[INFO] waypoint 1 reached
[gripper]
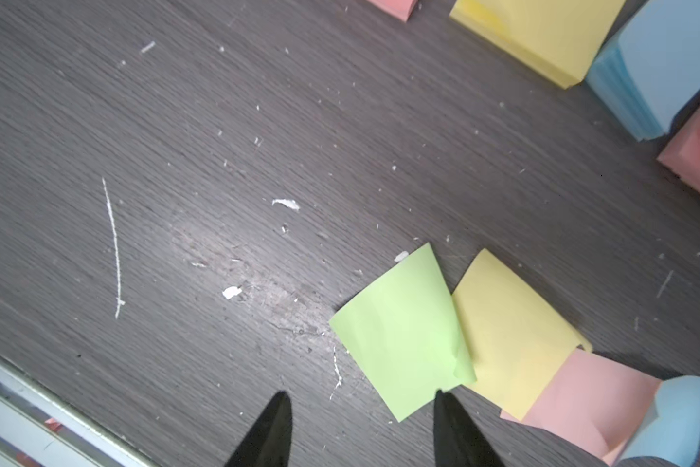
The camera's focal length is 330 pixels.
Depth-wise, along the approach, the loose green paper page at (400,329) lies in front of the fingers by 3.3 in.
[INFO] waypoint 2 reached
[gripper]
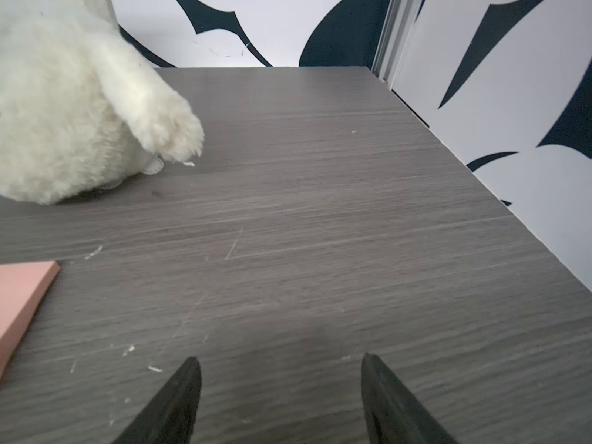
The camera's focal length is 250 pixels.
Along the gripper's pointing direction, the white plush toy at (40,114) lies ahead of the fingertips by 3.1 in.
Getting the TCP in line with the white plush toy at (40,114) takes 5.2 in to the left and 3.1 in up.
